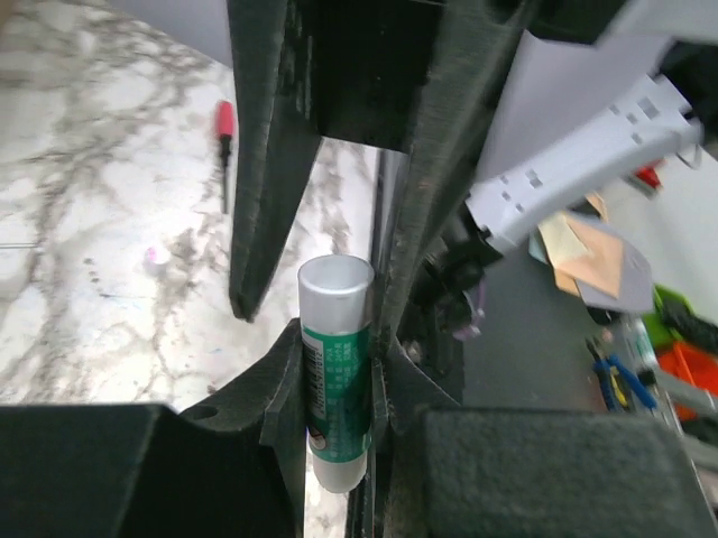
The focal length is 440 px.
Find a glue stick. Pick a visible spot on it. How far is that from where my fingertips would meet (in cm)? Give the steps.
Where the fingertips would meet: at (342, 330), depth: about 14.9 cm
Glue stick: at (334, 283), depth: about 10.6 cm
Forward = object depth - fingertip depth = 10.6 - 14.9 = -4.3 cm
Right of the fingertips: about 0.0 cm
Down from the fingertips: about -1.7 cm
Distance = sqrt(forward^2 + right^2 + down^2) = sqrt((-4.3)^2 + 0.0^2 + (-1.7)^2) = 4.6 cm
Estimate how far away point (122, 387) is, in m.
0.34
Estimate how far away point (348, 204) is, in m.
0.60
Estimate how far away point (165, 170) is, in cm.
47.2
